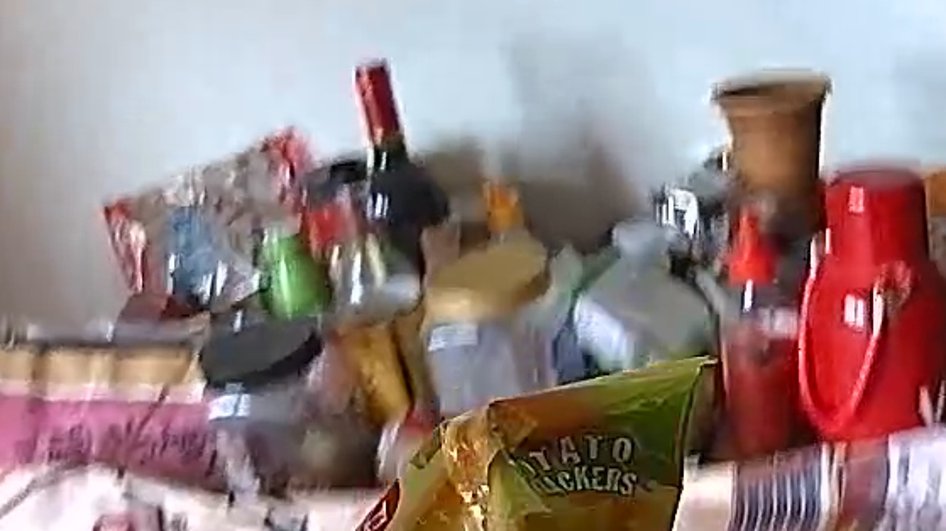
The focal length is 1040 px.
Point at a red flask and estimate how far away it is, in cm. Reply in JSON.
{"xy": [872, 301], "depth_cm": 60.1}
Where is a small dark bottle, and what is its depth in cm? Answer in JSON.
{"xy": [403, 202], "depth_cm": 78.8}
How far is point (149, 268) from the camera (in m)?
1.002
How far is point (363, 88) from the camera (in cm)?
76.4
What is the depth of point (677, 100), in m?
0.907
